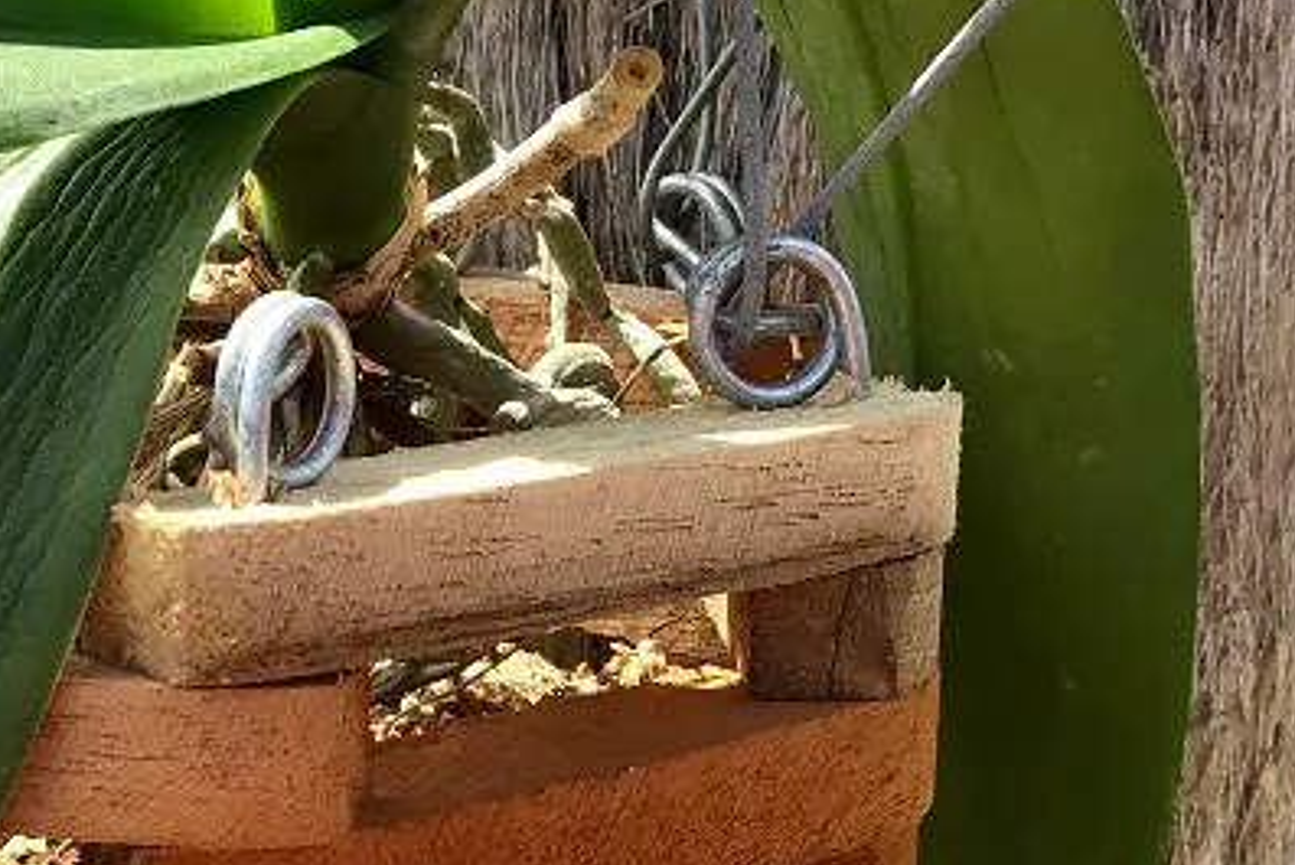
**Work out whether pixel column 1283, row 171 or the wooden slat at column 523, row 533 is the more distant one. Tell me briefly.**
My answer is pixel column 1283, row 171.

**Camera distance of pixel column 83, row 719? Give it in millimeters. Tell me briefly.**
Roughly 469 mm.

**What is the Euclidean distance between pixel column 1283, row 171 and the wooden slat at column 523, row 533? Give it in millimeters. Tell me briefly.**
approx 270 mm

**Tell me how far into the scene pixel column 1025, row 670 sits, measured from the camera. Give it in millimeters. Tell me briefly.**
The camera is 584 mm from pixel column 1025, row 670.

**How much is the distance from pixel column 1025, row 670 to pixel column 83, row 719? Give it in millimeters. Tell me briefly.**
It comes to 174 mm.

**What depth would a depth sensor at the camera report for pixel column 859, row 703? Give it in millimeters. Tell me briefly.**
Close to 521 mm.

